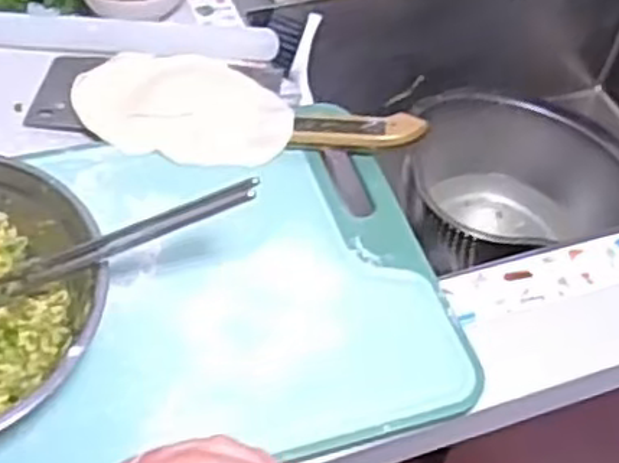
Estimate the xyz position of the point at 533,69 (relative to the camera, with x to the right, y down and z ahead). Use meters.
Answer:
(0.250, -0.181, 0.982)

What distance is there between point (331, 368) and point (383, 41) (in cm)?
41.8

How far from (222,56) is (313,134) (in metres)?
0.12

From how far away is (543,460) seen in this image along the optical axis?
1229 millimetres

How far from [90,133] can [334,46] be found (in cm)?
27.8

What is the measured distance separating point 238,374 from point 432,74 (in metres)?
0.48

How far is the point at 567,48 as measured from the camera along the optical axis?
0.97 meters

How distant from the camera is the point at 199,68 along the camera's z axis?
0.65 meters

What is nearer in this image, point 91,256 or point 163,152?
point 91,256

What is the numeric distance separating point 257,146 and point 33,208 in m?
0.16

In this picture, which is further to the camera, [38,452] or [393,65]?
[393,65]

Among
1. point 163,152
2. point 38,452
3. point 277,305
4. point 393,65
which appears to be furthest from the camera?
point 393,65

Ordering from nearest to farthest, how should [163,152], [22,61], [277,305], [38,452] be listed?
[38,452] → [277,305] → [163,152] → [22,61]

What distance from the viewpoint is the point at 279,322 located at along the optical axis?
0.54 meters

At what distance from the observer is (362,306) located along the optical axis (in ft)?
1.80

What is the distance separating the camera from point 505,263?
1.944 ft

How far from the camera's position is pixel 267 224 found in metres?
0.58

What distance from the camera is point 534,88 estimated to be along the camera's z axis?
997 millimetres

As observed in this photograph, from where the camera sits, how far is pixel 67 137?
0.63 metres

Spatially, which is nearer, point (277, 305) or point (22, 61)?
point (277, 305)

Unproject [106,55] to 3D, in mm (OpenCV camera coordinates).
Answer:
(-160, -139, 682)

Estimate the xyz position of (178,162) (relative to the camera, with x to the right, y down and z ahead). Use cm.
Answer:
(-9.3, -4.9, 61.8)

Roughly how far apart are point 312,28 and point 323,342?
0.31 metres
